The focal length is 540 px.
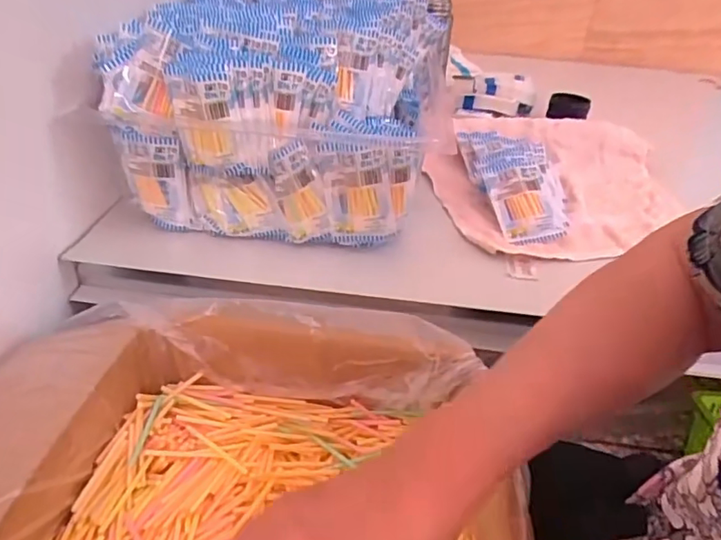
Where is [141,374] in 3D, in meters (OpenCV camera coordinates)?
(-0.171, 0.081, 0.418)

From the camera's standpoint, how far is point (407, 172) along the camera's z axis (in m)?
0.50

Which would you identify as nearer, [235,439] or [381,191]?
[235,439]

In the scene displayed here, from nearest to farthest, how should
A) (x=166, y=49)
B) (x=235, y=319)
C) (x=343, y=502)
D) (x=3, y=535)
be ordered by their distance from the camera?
(x=343, y=502) < (x=3, y=535) < (x=235, y=319) < (x=166, y=49)

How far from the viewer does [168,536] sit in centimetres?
35.3

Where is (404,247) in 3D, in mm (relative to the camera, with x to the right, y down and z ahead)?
(44, -23, 548)

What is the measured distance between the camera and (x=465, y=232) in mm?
593

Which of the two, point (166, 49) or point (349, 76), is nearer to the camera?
point (166, 49)

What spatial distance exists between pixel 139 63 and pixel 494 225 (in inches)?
15.47

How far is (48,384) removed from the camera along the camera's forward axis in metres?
0.37

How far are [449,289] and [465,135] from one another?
12.83 inches

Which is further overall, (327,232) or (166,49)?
(327,232)

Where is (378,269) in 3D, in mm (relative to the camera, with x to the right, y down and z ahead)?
(17, -1, 521)

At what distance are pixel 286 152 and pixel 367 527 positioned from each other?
341 millimetres

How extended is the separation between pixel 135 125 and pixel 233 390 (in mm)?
251

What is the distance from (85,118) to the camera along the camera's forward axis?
470mm

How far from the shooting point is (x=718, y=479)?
21.8 cm

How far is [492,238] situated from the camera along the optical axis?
1.904 feet

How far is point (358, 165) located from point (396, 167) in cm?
3.6

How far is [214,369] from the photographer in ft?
1.37

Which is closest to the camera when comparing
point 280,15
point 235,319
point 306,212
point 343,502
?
point 343,502

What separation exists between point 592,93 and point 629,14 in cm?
25.7

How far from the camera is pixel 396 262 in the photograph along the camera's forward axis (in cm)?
53.2
